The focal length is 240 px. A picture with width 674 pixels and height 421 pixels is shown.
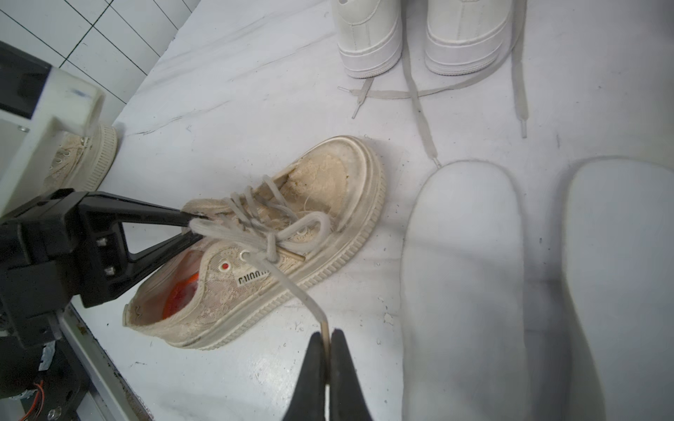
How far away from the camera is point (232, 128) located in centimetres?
36.3

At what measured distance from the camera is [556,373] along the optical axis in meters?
0.150

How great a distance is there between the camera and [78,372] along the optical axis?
28.2 cm

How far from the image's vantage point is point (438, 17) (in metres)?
0.217

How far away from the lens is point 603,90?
0.205 meters

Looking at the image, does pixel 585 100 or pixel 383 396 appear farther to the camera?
pixel 585 100

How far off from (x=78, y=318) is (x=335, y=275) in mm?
376

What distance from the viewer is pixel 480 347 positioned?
0.153m

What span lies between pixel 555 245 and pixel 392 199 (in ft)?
0.411

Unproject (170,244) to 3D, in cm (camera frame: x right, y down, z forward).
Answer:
(-12.7, 2.6, 18.9)

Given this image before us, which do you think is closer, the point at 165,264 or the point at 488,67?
the point at 165,264

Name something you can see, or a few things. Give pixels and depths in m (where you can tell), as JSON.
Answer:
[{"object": "grey shoelace", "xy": [293, 289]}, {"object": "white marble tabletop", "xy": [218, 109], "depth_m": 0.396}, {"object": "orange-red insole", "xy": [181, 291], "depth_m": 0.197}, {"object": "worn beige fabric platform sneaker", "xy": [328, 175], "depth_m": 0.218}]

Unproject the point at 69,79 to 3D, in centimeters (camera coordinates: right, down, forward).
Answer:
(-15.4, -7.3, 14.0)

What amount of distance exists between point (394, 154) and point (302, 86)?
182 millimetres

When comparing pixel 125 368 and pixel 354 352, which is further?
pixel 125 368

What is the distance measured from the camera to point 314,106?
31.9cm

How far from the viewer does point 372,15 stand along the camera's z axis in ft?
0.775

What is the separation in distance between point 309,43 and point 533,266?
395mm
